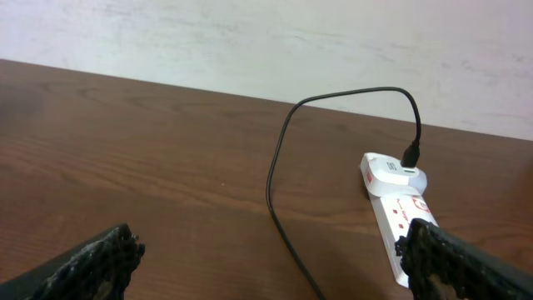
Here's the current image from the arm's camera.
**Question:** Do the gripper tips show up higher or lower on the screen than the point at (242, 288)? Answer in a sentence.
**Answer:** In the picture, the gripper tips appear higher than the point at (242, 288).

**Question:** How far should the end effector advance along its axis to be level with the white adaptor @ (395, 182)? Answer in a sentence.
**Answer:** Ignoring sideways offset, the white adaptor @ (395, 182) is ahead of the fingertips along the gripper's axis by 21.7 centimeters.

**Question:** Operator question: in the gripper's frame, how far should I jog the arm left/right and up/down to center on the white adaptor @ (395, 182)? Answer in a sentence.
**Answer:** To line the gripper up with the white adaptor @ (395, 182) in its own frame, it should move 16.2 centimeters right and 10.7 centimeters down.

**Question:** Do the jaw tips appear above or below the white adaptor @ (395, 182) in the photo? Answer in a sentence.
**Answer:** The jaw tips appear below the white adaptor @ (395, 182) in the photo.

